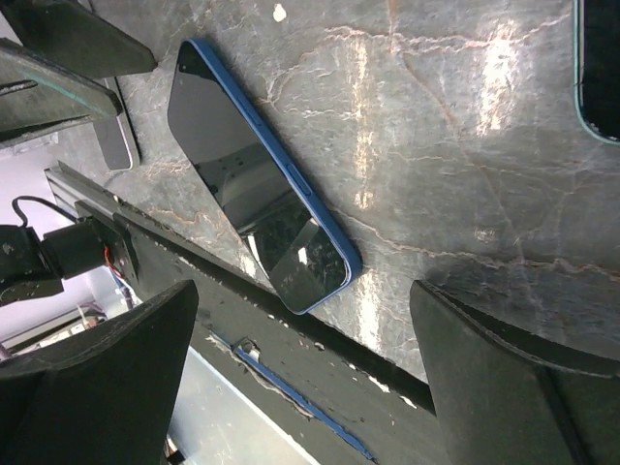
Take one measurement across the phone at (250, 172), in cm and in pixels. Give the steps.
Real size: about 14.6 cm
Edges: (177, 62), (332, 295)
Apparent size = sqrt((332 - 177)^2 + (295 - 62)^2) = 280 px
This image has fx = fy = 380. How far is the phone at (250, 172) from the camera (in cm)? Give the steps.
Depth = focal length * real size / apparent size = 380 * 14.6 / 280 = 19.8 cm
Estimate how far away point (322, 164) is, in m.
0.165
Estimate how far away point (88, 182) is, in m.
0.489
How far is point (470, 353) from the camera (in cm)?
9.4
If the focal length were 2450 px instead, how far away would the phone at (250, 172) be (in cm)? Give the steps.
Depth = focal length * real size / apparent size = 2450 * 14.6 / 280 = 127.8 cm
